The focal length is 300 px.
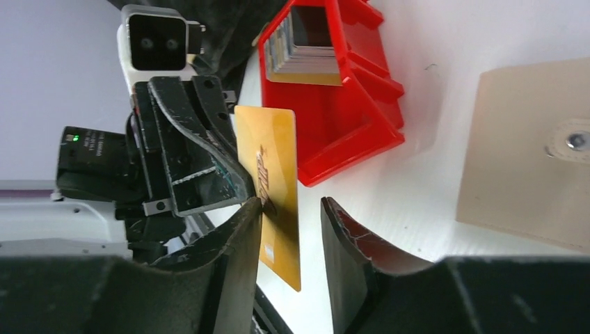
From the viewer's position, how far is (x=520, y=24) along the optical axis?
0.202 metres

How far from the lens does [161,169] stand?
0.729 ft

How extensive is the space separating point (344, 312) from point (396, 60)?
25.8 cm

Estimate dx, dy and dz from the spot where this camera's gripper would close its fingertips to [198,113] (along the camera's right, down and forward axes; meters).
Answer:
(-0.065, -0.055, 0.061)

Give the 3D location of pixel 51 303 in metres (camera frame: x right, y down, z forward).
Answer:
(-0.025, 0.014, 0.031)

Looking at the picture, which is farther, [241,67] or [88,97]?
[88,97]

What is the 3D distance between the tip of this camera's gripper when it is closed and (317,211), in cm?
19.6

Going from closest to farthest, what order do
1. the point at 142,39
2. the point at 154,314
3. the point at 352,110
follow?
the point at 154,314, the point at 142,39, the point at 352,110

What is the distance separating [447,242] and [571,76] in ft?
0.409

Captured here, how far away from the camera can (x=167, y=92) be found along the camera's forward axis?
0.676 feet

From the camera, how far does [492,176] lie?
7.47 inches

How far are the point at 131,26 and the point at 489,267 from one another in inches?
9.84

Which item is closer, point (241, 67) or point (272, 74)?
point (272, 74)

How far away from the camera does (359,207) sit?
0.292 meters

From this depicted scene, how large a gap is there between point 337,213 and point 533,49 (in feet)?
0.607

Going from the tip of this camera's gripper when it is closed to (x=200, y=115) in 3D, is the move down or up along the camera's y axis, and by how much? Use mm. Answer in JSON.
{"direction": "up", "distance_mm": 54}

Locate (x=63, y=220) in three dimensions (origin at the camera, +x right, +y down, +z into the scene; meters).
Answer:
(-0.226, 0.051, 0.293)

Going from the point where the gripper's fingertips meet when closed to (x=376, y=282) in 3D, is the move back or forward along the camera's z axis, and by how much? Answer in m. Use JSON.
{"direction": "back", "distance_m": 0.097}

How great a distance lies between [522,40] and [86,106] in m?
0.758

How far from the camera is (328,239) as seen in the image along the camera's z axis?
0.400 ft

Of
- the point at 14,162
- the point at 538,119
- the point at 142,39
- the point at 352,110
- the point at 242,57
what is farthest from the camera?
the point at 14,162

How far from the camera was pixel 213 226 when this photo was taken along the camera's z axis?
576mm

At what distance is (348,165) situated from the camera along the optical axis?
0.908ft

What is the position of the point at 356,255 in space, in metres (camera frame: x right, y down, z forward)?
(0.016, 0.022, 0.077)

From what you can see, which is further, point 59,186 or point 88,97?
point 88,97

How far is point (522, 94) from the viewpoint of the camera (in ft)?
0.603

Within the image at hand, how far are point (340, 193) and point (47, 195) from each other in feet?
0.979
